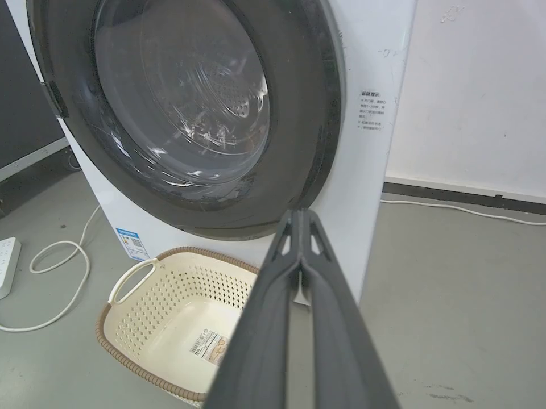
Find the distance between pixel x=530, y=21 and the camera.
57.7 centimetres.
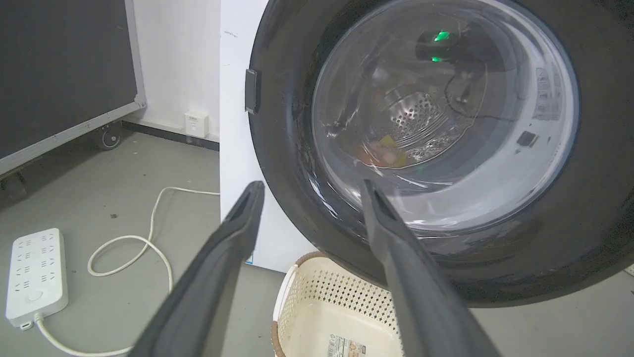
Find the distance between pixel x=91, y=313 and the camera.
48.3 centimetres.
